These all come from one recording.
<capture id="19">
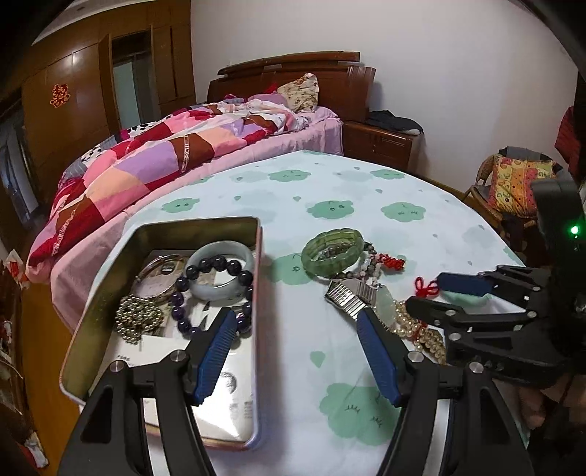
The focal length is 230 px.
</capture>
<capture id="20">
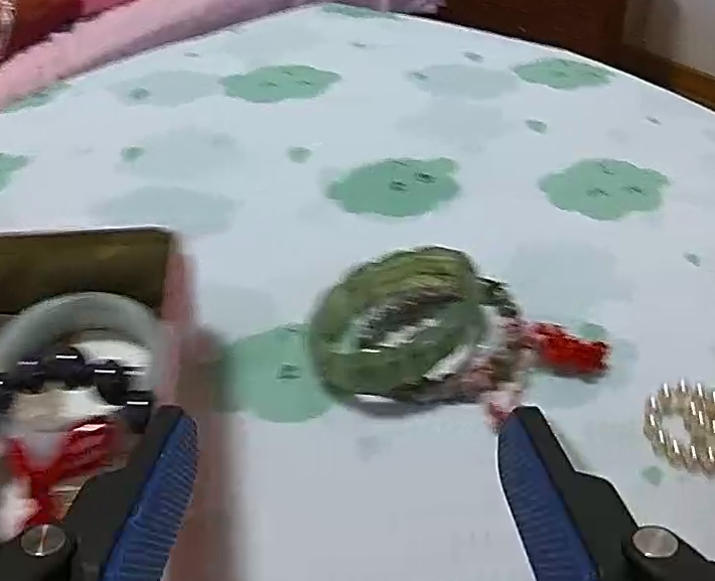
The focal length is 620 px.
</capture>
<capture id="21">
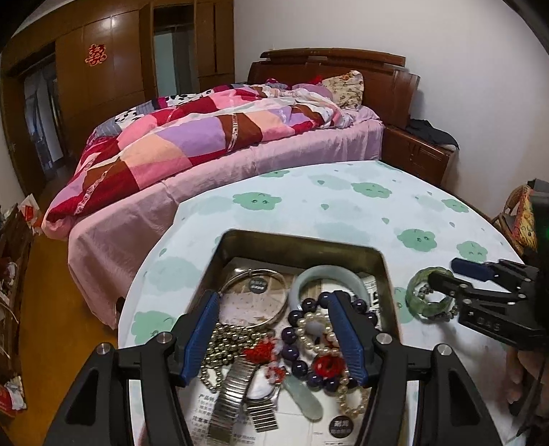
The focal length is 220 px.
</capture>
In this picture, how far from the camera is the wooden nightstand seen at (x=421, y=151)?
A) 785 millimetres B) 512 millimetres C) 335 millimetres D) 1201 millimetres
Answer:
D) 1201 millimetres
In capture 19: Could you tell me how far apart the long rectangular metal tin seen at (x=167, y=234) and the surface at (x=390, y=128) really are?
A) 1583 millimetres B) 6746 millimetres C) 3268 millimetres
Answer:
A) 1583 millimetres
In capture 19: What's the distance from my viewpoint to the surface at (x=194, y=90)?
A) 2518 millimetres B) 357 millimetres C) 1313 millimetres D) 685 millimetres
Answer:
A) 2518 millimetres
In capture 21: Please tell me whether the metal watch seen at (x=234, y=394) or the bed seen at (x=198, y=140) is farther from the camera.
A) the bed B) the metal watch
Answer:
A) the bed
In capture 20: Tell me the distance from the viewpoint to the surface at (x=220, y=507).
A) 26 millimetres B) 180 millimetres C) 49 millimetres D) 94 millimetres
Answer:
B) 180 millimetres
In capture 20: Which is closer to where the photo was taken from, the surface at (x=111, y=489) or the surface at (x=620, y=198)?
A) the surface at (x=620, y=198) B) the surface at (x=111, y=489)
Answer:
B) the surface at (x=111, y=489)
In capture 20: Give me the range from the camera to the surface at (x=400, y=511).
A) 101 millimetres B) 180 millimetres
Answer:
B) 180 millimetres
